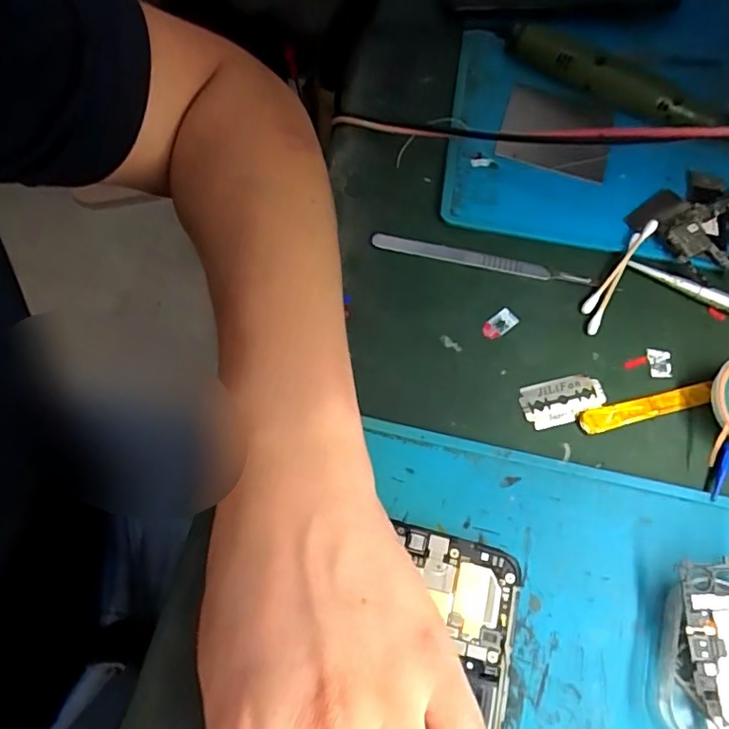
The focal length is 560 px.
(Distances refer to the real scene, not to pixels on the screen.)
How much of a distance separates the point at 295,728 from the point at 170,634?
0.292 ft

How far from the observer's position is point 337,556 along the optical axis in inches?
7.05

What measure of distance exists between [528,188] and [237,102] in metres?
0.17

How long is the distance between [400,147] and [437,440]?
17.8 cm

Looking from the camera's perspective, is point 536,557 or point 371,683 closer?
point 371,683

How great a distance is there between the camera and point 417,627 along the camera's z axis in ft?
0.59

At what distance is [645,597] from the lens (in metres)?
0.23

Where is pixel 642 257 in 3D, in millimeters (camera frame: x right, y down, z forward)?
(153, -59, 308)

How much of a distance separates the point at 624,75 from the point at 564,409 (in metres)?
0.21

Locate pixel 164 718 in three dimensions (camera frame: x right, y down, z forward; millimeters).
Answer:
(-75, 132, 209)

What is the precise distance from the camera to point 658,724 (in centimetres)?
21.5

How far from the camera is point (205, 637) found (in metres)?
0.18

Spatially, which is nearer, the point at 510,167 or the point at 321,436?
the point at 321,436

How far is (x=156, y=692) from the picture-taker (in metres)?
0.21

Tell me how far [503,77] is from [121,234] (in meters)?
0.99

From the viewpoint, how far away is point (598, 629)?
22.9 centimetres

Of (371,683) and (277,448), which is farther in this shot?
(277,448)

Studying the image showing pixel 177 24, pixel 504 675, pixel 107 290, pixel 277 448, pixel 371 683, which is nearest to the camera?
pixel 371 683

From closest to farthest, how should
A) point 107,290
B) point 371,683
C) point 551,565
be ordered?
point 371,683, point 551,565, point 107,290

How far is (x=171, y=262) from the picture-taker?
1.10 metres

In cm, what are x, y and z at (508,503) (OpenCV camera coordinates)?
(6.4, 6.2, 25.0)

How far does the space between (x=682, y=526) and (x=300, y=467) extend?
17.8 centimetres

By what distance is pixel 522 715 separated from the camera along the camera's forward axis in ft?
0.70
